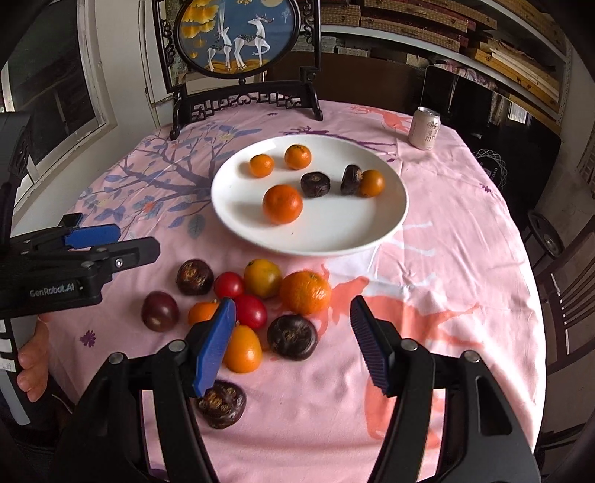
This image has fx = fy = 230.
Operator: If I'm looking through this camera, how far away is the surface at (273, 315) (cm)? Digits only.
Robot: 20.0
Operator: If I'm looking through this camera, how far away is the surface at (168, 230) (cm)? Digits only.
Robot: 27.4
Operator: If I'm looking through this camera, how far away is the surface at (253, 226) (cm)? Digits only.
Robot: 26.6
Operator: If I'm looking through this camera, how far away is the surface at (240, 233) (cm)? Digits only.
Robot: 22.1
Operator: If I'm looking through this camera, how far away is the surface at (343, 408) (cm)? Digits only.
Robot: 14.8
